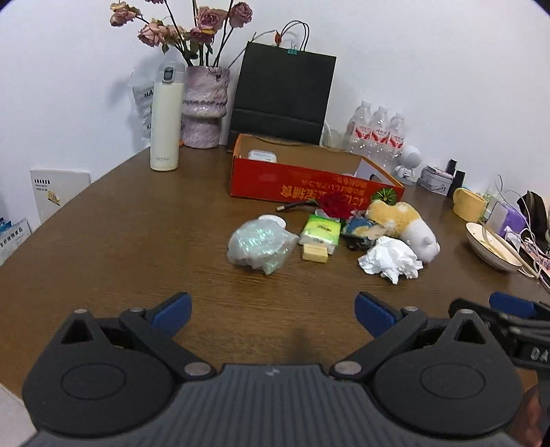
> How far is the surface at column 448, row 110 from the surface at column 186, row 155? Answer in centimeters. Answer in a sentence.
The segment joining the surface at column 448, row 110 and the surface at column 186, row 155 has a length of 89.1 centimetres.
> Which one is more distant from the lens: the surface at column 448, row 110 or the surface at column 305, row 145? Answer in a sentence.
Of the two, the surface at column 448, row 110 and the surface at column 305, row 145, the farther is the surface at column 448, row 110.
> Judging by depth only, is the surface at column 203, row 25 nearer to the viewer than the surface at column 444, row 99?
Yes
